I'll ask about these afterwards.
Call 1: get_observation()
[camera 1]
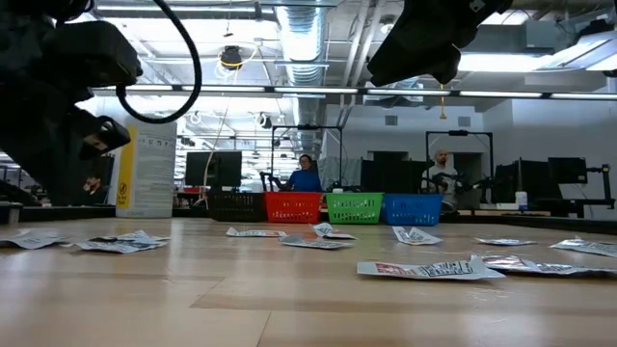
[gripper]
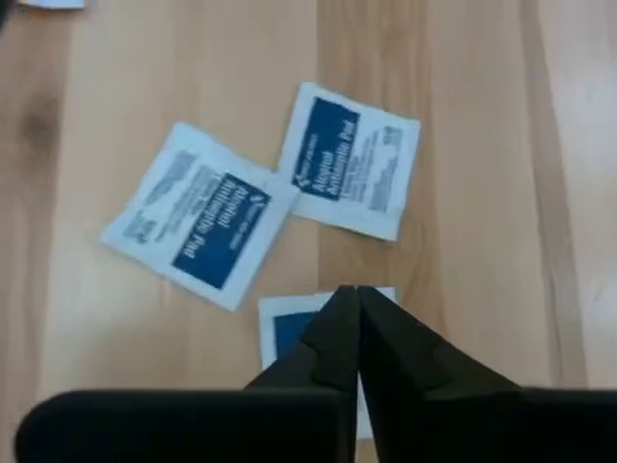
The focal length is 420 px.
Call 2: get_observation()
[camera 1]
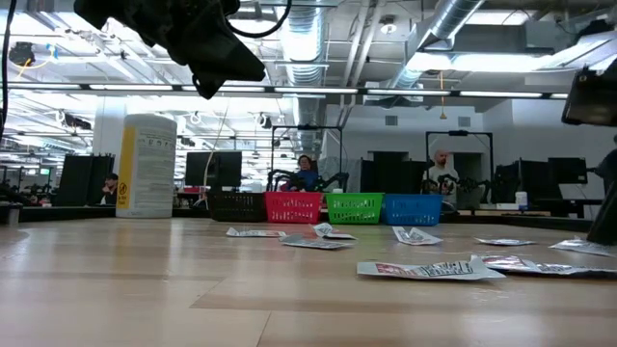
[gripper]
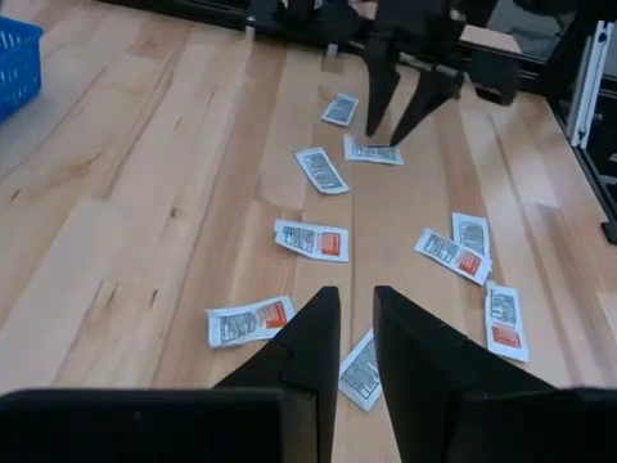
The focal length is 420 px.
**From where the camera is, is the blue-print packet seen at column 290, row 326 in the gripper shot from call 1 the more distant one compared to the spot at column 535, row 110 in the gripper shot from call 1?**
No

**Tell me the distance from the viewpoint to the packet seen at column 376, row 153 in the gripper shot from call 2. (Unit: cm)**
Around 42.5 cm

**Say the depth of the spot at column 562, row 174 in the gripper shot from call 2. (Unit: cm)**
Around 46.0 cm

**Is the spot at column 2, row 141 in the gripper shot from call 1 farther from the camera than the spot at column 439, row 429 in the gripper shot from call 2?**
Yes

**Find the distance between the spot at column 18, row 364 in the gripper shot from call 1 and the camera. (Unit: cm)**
Around 12.8 cm

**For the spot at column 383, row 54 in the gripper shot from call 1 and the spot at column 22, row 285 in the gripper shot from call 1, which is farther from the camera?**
The spot at column 383, row 54 in the gripper shot from call 1

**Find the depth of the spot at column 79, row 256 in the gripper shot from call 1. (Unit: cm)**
Around 13.5 cm

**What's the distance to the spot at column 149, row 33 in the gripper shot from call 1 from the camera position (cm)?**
Around 15.0 cm

